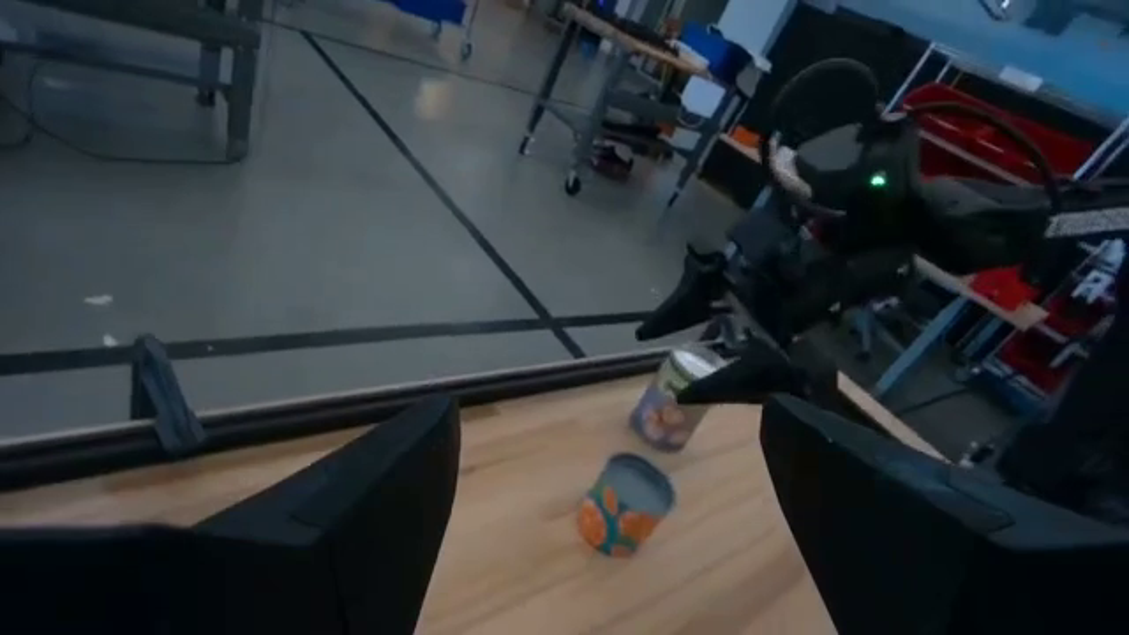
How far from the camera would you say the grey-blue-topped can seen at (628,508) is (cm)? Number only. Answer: 44.3
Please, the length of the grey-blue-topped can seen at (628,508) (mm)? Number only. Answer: 84
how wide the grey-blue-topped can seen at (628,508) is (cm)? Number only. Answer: 5.8
